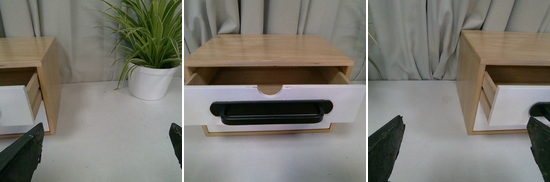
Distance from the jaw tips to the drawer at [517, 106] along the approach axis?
11.3 cm

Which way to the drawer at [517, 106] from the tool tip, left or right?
right

